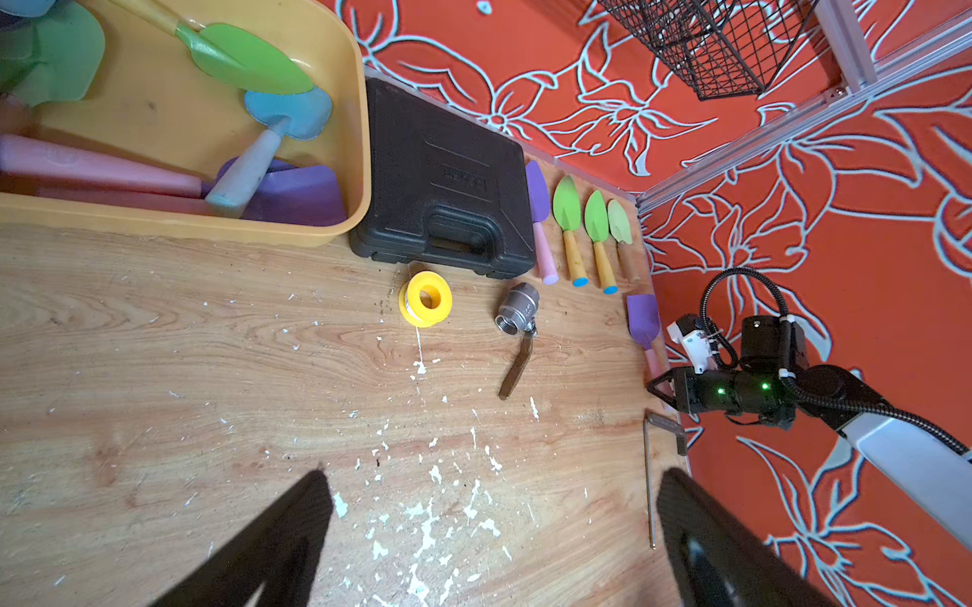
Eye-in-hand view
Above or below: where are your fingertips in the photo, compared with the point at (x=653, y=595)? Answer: above
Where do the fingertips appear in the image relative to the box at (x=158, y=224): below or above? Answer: below
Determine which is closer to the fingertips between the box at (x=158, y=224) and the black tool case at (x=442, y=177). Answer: the box
